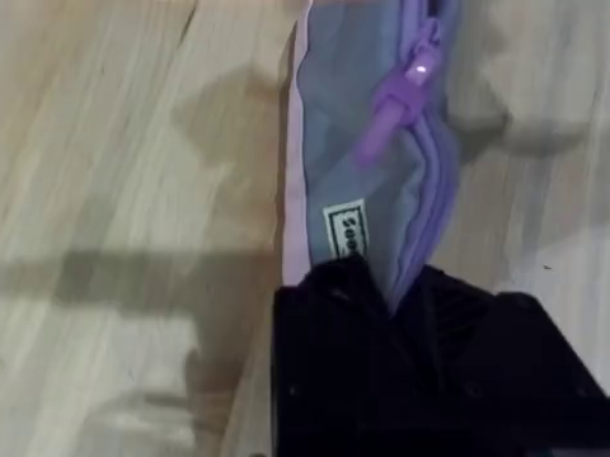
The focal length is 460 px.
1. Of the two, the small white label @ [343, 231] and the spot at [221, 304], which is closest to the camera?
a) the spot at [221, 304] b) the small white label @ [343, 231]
b) the small white label @ [343, 231]
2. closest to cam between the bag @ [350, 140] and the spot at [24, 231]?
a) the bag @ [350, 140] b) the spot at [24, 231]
a) the bag @ [350, 140]
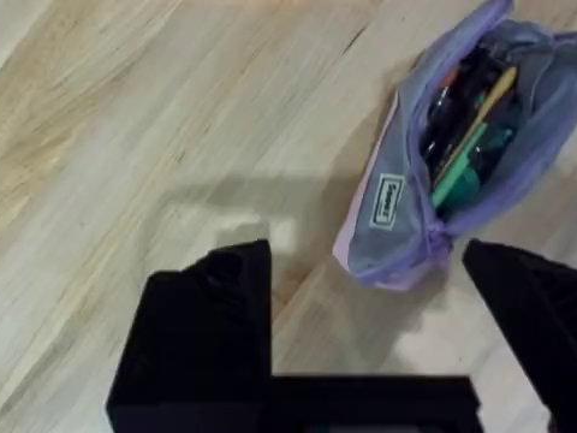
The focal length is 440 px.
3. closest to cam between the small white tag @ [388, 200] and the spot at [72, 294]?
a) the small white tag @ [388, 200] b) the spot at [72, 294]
a) the small white tag @ [388, 200]
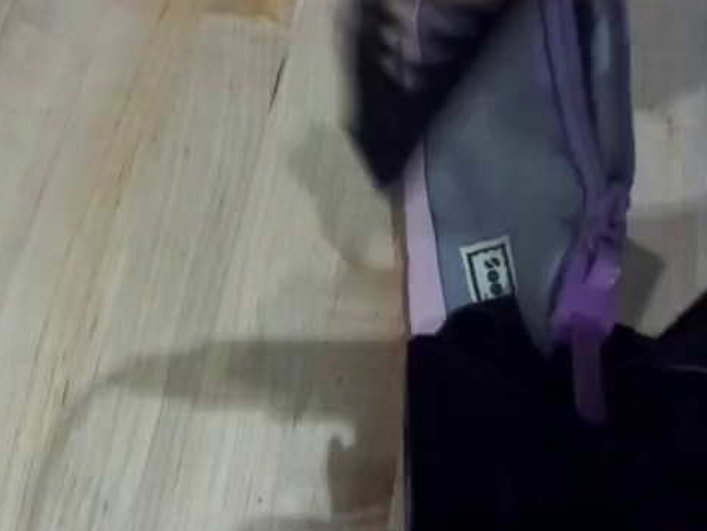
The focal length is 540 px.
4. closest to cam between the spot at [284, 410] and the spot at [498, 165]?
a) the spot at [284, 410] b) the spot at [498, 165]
b) the spot at [498, 165]
